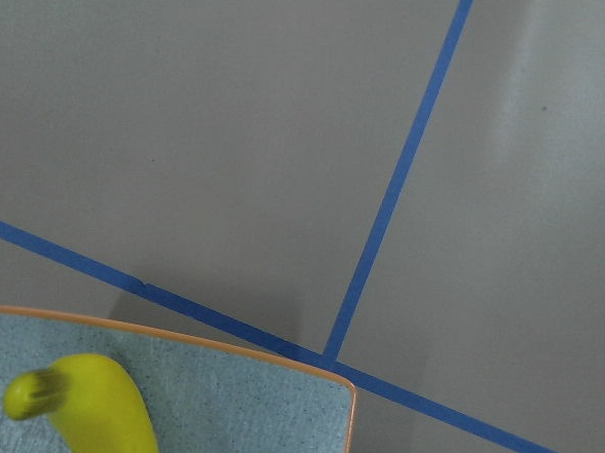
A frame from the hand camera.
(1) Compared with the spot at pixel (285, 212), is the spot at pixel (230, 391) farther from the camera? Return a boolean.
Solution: False
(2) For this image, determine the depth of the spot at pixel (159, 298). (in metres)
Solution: ~0.322 m
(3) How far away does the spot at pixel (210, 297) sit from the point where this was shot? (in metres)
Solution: ~0.326 m
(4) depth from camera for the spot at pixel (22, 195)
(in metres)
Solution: ~0.322 m
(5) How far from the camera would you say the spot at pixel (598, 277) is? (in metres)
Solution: ~0.361 m
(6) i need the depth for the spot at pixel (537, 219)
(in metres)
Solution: ~0.362 m
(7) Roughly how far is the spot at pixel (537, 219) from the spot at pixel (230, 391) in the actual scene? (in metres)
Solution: ~0.259 m
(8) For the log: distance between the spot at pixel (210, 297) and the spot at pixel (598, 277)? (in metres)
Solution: ~0.291 m
